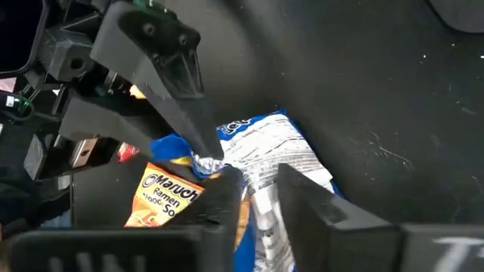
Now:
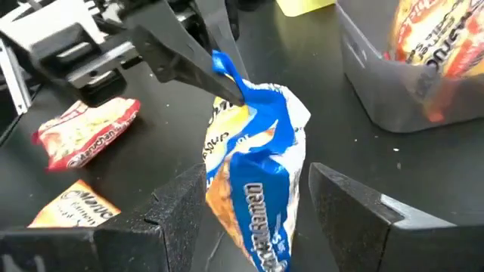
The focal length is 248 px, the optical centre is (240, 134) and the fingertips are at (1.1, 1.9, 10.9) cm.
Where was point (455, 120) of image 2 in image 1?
out of view
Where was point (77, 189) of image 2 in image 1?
[151, 174]
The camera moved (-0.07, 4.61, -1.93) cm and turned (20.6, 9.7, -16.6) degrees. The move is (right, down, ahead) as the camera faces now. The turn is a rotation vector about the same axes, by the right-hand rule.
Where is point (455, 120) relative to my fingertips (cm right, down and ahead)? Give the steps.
Same point in image 1: out of view, so can't triangulate
Depth ≈ 20.6 cm
Right of the camera ≈ 18.2 cm
Down from the camera ≈ -1.1 cm
From the fingertips = (right, down, depth) − fingertips = (18.2, -1.1, 20.6) − (1.1, 1.9, 10.9) = (17.1, -3.0, 9.7) cm
Would closing now pinch that exact spot? no
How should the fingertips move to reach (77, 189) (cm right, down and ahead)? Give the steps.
Same point in image 1: (151, 174)
Lens distortion: small
Corrected for the turn = (151, 174) rotated by (-20.6, -9.7, 16.6) degrees = (61, 241)
Shift in y = 241 − 189 = 52 px
Pixels from centre = 241 − 134 = 107 px
Depth = (focal length × move down − pixels from centre × move ahead) ÷ shift = (248 × 4.61 − 107 × (-1.93)) ÷ 52 = (1143.28 − (-206.51)) ÷ 52 = 1349.79 ÷ 52 = 26.0 cm
Right of the camera ≈ -17.3 cm
Down from the camera ≈ 5.9 cm
From the fingertips = (right, down, depth) − fingertips = (-17.3, 5.9, 26.0) − (1.1, 1.9, 10.9) = (-18.4, 4.0, 15.1) cm
Would closing now pinch that exact spot? no
